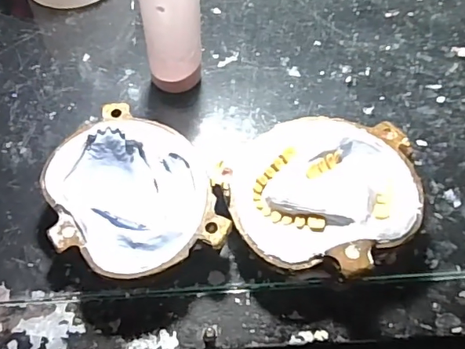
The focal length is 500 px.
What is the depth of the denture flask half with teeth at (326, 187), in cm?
29.6
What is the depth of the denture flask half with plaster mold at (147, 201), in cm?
30.3
